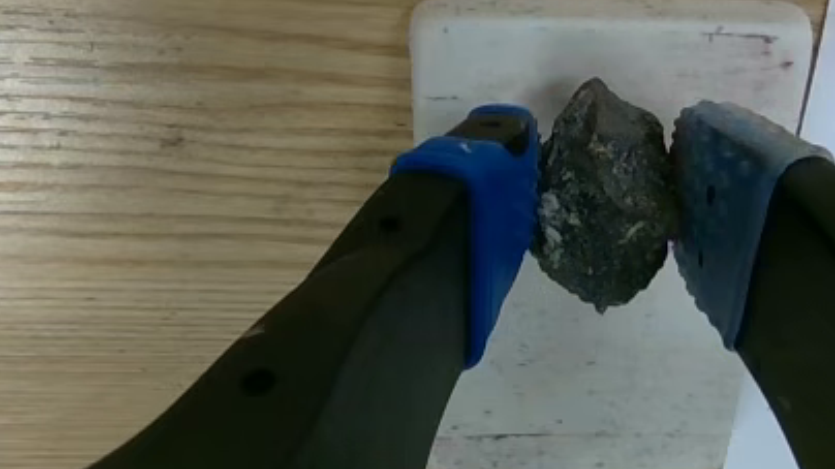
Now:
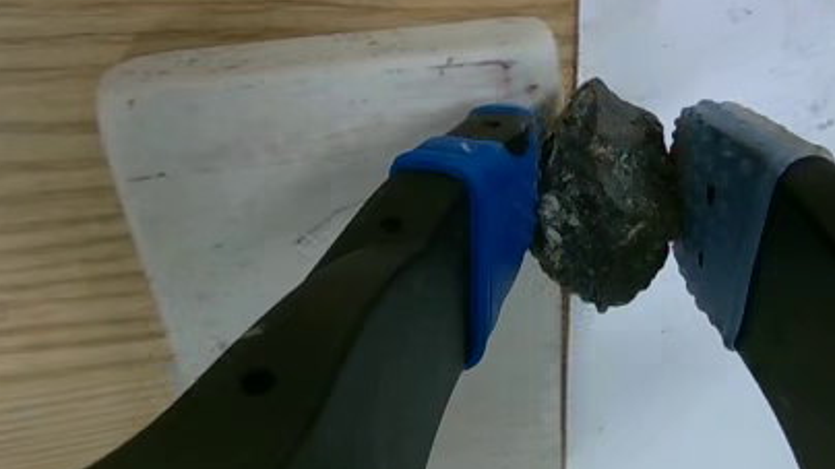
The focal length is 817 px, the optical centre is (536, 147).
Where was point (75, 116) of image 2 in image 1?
[380, 39]
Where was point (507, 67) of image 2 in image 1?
[769, 41]
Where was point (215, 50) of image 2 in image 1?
out of view
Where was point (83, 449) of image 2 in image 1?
hidden
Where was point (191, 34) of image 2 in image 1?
out of view
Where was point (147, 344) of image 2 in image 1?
hidden
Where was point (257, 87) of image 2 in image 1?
[548, 31]
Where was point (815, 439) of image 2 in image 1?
on the gripper
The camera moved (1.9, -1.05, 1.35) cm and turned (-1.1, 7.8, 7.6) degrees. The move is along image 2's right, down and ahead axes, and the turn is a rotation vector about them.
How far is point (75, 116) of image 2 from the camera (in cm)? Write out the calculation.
Match in image 1: (380, 39)
Lens distortion: small
With the camera's turn undone = (380, 39) rotated by (1.1, -7.8, -7.6) degrees = (246, 49)
Parallax in x = 246 − 75 = 171 px
Pixels from centre = 246 − 536 = -290 px
Depth = (focal length × move right − pixels from centre × move ahead) / parallax = (817 × 1.9 − (-290) × 1.35) / 171 = (1552.3 − (-391.5)) / 171 = 1943.8 / 171 = 11.4 cm
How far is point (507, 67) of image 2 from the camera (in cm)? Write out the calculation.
Match in image 1: (769, 41)
Lens distortion: small
With the camera's turn undone = (769, 41) rotated by (1.1, -7.8, -7.6) degrees = (637, 6)
Parallax in x = 637 − 507 = 130 px
Pixels from centre = 637 − 536 = 101 px
Depth = (focal length × move right − pixels from centre × move ahead) / parallax = (817 × 1.9 − 101 × 1.35) / 130 = (1552.3 − 136.35) / 130 = 1415.95 / 130 = 10.9 cm
